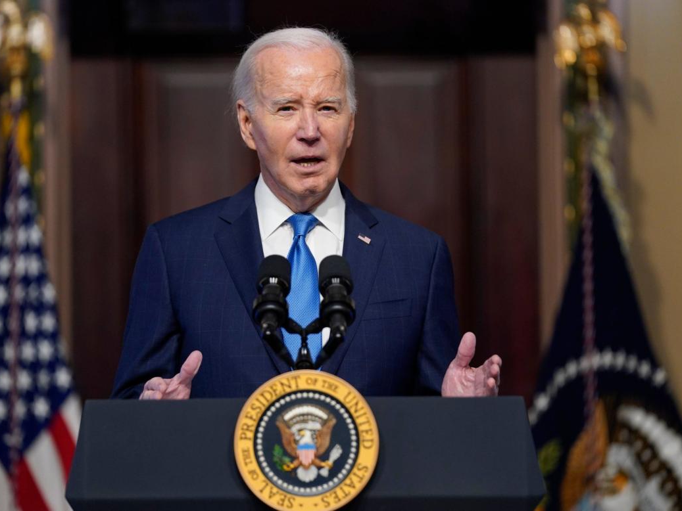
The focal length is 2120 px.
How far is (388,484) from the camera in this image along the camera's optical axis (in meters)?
3.12

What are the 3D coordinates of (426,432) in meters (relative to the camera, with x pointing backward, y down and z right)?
(-3.19, 0.27, 0.13)

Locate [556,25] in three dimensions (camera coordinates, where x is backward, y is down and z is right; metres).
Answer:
(-8.60, -0.94, 0.88)

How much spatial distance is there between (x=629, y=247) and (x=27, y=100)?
8.13ft

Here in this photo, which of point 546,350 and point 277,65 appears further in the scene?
point 546,350

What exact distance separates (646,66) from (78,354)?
104 inches

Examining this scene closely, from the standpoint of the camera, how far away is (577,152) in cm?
854

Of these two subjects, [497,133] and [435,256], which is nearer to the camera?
[435,256]

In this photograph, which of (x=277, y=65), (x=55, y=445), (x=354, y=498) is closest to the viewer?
(x=354, y=498)

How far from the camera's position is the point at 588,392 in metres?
8.12

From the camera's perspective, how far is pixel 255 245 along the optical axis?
4379 millimetres

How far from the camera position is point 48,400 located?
8.09 m

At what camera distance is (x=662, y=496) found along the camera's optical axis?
26.6 ft

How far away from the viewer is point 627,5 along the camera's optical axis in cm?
871

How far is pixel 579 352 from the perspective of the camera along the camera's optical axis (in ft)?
26.9

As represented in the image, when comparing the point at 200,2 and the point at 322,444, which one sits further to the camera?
the point at 200,2

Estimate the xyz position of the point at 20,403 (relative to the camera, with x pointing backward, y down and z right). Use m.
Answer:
(-8.07, 0.56, -1.22)

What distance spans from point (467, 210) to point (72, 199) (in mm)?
1734

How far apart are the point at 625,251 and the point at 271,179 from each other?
13.1 feet

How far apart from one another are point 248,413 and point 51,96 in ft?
18.3

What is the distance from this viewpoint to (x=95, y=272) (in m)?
8.92

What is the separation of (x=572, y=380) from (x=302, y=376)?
5.18 metres

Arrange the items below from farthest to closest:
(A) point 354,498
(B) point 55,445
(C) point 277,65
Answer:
(B) point 55,445 → (C) point 277,65 → (A) point 354,498
